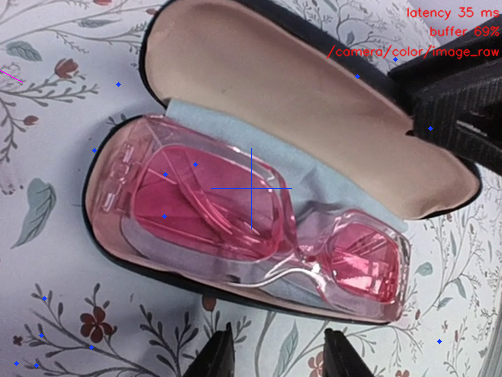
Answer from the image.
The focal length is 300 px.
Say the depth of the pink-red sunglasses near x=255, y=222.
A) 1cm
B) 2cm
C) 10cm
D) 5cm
C)
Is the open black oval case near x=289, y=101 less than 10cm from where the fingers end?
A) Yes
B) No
A)
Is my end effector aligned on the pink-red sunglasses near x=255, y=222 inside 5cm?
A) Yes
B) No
A)
